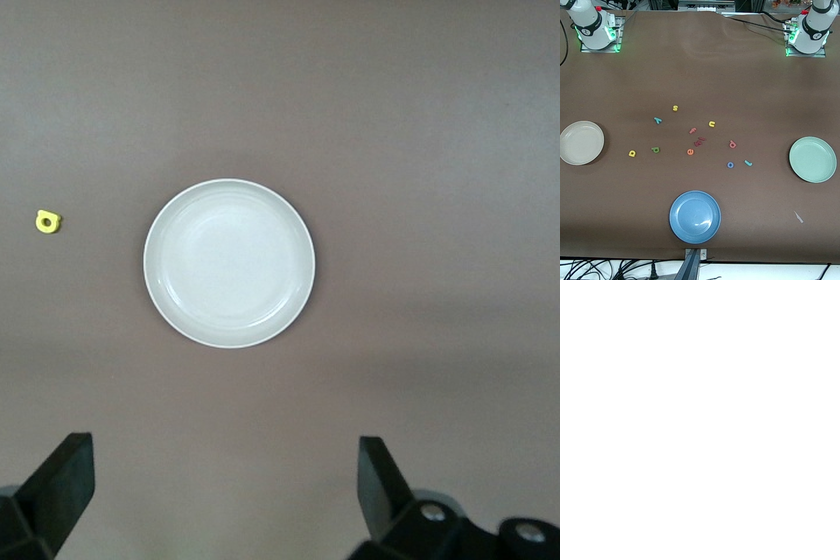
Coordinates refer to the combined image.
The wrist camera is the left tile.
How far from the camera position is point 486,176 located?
1.764 feet

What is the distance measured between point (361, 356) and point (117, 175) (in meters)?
0.369

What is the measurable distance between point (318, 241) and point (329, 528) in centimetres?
39.3

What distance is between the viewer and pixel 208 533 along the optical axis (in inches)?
24.08

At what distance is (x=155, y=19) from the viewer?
1.612 ft

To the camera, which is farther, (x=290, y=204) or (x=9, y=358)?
(x=9, y=358)

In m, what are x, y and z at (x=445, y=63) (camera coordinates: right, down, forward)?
(0.186, -0.243, 0.513)

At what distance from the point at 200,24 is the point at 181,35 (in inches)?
0.93

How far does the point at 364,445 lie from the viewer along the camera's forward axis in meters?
0.144

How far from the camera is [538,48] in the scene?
1.687 feet

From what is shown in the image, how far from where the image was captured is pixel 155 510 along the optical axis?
60.2 cm

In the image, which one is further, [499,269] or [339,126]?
[499,269]

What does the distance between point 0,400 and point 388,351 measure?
504 mm

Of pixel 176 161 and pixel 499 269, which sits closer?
pixel 176 161

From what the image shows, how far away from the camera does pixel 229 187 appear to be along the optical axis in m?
0.513

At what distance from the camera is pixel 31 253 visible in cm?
53.3

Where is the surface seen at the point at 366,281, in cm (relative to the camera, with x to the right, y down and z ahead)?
(10.5, 0.2, 55.5)

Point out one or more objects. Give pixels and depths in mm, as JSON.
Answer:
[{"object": "beige plate", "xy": [229, 263], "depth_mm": 541}]
